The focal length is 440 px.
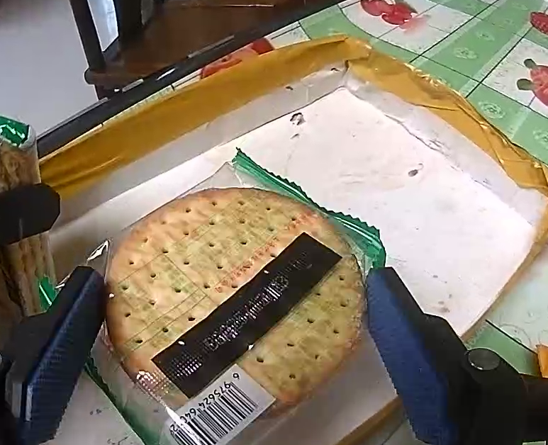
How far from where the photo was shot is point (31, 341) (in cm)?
7.7

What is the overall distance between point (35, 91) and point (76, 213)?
1.821 meters

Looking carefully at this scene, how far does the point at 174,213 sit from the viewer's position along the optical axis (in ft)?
0.433

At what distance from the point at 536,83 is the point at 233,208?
1.074 ft

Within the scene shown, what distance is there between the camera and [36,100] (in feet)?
5.334

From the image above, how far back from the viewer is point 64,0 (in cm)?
237.8

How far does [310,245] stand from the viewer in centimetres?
12.7

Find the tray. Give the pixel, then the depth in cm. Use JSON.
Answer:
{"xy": [420, 180], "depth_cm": 24.8}

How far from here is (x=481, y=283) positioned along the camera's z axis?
0.204 m

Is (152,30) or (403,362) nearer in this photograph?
(403,362)

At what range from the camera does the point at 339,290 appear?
0.119 m

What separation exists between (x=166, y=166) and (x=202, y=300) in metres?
0.156

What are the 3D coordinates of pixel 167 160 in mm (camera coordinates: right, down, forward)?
(-63, -36, 252)

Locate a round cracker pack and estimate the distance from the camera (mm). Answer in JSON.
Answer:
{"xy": [227, 287], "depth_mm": 117}

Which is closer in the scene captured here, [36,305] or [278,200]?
[278,200]

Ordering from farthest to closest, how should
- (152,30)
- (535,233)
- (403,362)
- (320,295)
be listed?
(152,30)
(535,233)
(320,295)
(403,362)

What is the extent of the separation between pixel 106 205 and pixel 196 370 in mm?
163

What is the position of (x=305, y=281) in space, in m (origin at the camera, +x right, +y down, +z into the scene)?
(0.009, 0.016, 0.119)

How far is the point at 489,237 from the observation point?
0.220 metres
